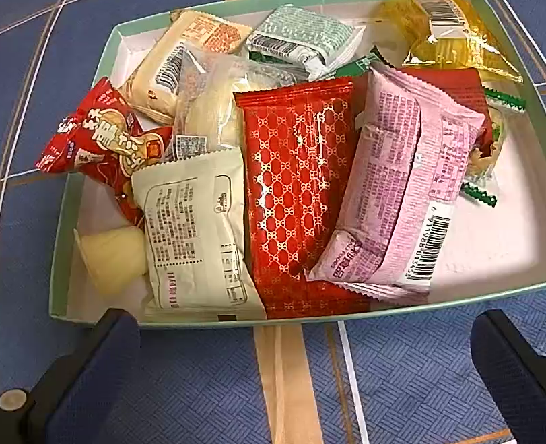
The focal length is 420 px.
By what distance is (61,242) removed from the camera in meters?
0.225

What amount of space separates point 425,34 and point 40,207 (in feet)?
0.924

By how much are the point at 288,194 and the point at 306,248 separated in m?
0.028

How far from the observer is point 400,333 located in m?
0.198

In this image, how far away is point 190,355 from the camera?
0.693 feet

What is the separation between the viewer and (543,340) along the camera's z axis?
180 mm

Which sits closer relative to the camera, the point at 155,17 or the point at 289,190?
the point at 289,190

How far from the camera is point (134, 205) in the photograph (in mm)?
234

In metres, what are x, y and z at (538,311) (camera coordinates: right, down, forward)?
(0.143, 0.051, 0.187)

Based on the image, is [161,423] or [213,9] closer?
[161,423]

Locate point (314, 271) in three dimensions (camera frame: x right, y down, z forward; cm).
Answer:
(1.9, 2.2, 18.6)

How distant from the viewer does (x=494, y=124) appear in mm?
210

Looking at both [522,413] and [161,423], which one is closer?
[522,413]

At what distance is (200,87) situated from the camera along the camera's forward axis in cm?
22.9

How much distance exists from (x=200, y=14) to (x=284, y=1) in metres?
0.065

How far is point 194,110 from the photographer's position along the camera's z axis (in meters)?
0.223

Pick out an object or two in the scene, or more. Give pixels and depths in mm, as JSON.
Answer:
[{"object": "pink pack", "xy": [390, 193], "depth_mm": 164}, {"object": "jelly cup", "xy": [112, 260], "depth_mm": 206}, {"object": "yellow bag", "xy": [446, 30], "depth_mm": 200}, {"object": "cream pack", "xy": [196, 245], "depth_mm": 203}, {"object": "red patterned pack", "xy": [296, 193], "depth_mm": 204}]

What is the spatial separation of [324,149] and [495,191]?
4.11 inches
